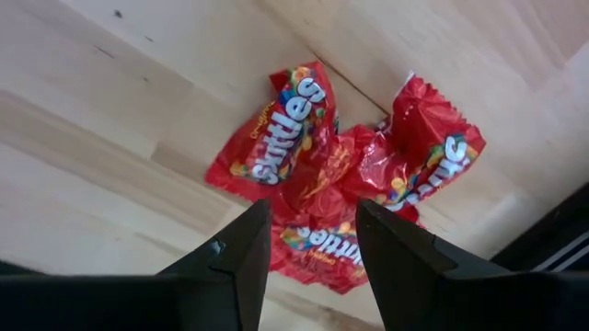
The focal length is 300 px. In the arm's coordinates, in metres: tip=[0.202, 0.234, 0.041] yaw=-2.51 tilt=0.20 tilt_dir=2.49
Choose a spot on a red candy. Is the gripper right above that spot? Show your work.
Red candy: pixel (287, 162)
Spot straight below the gripper: (314, 179)
Error right in the picture ≈ -0.012 m
Error up in the picture ≈ 0.001 m
Picture right, in the arm's axes = (cos(yaw), sin(yaw)) = (cos(-2.51), sin(-2.51)) = (-0.807, -0.590)
Picture up, in the arm's axes = (-sin(yaw), cos(yaw)) = (0.590, -0.807)
Move = error right × picture right + error up × picture up = -0.012 × (-0.807, -0.590) + 0.001 × (0.590, -0.807) = (0.010, 0.006) m
Target = tip + move = (0.202, 0.234) + (0.010, 0.006) = (0.212, 0.240) m
Length of the move = √(0.010² + 0.006²) = 0.012 m
Lined up (within 0.02 m)? 0.012 < 0.02, so yes
